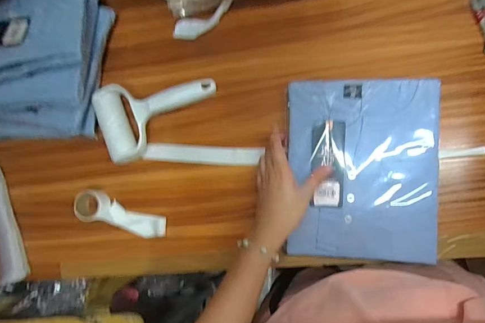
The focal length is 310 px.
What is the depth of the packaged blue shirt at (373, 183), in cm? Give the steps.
Edge pixels: (362, 80), (362, 259)
Actual span ≈ 24.8 cm
Span in pixels = 259 - 80 = 179 px
Depth = focal length * actual span / span in pixels = 310 * 24.8 / 179 = 42.9 cm
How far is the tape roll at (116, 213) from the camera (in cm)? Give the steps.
Edge pixels: (74, 201), (166, 226)
Actual span ≈ 15.1 cm
Span in pixels = sqrt((166 - 74)^2 + (226 - 201)^2) = 95 px
Depth = focal length * actual span / span in pixels = 310 * 15.1 / 95 = 49.3 cm
